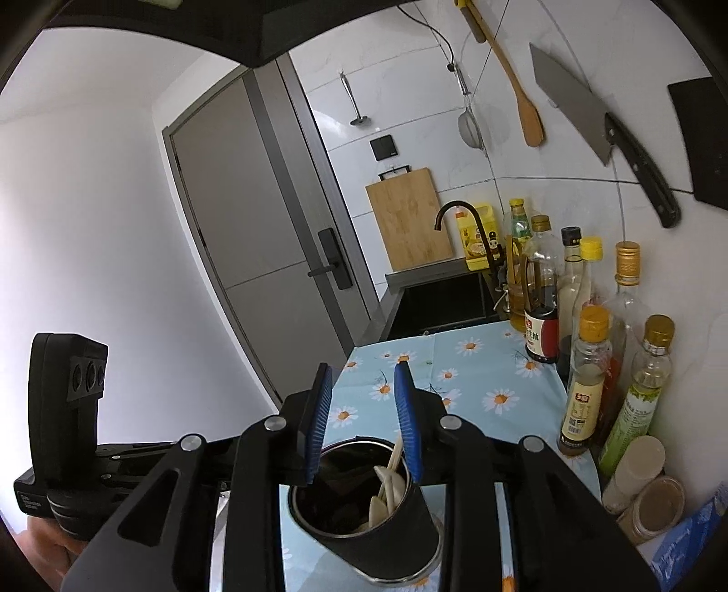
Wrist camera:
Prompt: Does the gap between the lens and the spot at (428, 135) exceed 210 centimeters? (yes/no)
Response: No

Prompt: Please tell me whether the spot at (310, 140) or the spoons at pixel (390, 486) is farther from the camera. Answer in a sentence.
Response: It would be the spot at (310, 140).

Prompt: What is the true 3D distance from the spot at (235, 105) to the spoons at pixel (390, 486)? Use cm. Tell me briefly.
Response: Best guess: 151.0 centimeters.

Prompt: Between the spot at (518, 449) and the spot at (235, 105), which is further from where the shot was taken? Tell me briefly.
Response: Probably the spot at (235, 105).

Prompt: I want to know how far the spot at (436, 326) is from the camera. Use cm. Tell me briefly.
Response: About 107.0 centimeters from the camera.

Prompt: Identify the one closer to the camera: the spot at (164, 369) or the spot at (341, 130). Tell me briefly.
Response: Looks like the spot at (341, 130).

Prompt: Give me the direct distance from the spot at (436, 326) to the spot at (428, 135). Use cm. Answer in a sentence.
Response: The distance is about 73.7 centimeters.

